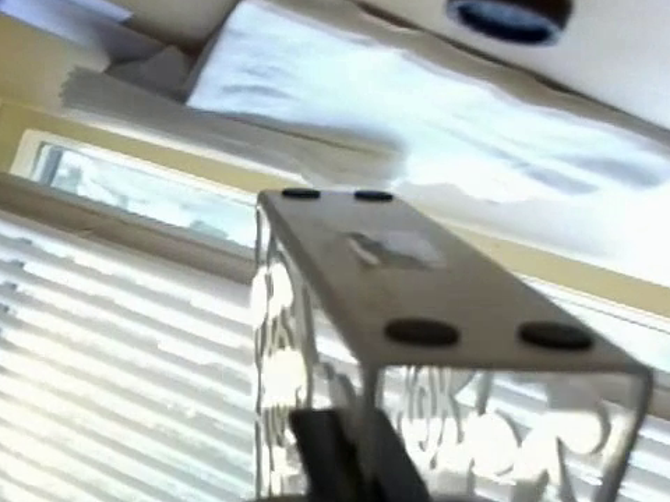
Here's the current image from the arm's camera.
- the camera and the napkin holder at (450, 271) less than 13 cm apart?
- Nope
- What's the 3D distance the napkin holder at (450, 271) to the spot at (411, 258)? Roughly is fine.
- 1 cm
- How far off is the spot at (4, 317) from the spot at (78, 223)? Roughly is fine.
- 11 cm
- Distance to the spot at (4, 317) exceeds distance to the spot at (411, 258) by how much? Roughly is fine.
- 65 cm
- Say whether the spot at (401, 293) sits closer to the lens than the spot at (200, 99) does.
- Yep
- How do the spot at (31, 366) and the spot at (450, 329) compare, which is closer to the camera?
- The spot at (450, 329)
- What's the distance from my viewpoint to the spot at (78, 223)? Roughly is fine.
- 82 cm
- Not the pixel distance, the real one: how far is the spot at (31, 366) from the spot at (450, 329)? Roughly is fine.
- 73 cm
